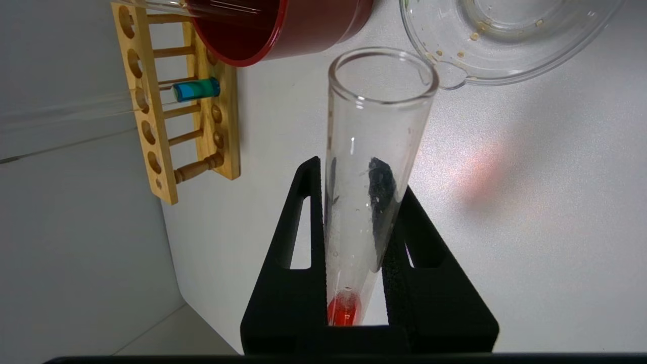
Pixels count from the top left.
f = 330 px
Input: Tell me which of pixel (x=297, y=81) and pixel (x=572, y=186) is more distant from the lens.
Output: pixel (x=297, y=81)
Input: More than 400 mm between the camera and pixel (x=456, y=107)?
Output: no
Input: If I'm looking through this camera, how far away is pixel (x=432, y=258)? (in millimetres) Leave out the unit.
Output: 85
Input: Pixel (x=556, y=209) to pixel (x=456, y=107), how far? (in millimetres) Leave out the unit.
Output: 83
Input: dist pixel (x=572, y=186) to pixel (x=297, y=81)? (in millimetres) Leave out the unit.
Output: 205
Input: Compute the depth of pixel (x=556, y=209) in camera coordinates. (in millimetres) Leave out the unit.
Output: 188
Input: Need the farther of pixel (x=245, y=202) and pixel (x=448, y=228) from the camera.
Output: pixel (x=245, y=202)
